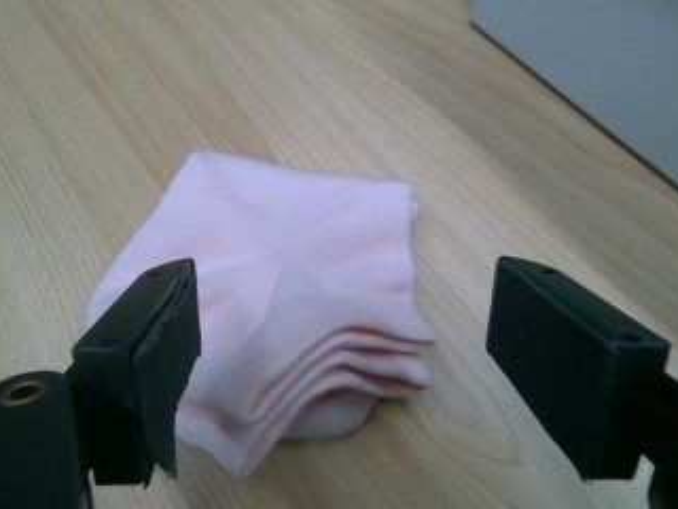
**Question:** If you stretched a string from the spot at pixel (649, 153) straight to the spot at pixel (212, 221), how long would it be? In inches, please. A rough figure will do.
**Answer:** Straight-line distance, the spot at pixel (649, 153) to the spot at pixel (212, 221): 7 inches.

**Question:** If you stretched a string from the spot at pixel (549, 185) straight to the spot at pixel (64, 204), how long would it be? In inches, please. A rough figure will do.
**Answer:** Straight-line distance, the spot at pixel (549, 185) to the spot at pixel (64, 204): 7 inches.

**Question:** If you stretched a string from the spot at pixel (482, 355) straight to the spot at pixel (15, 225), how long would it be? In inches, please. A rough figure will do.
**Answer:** Straight-line distance, the spot at pixel (482, 355) to the spot at pixel (15, 225): 7 inches.

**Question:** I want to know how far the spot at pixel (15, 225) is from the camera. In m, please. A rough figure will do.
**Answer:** Measured from the camera, the spot at pixel (15, 225) is 0.16 meters away.

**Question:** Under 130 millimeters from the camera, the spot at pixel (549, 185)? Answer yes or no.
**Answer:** no

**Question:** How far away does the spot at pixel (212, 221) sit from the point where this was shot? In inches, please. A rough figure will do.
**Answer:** The spot at pixel (212, 221) is at a depth of 6 inches.

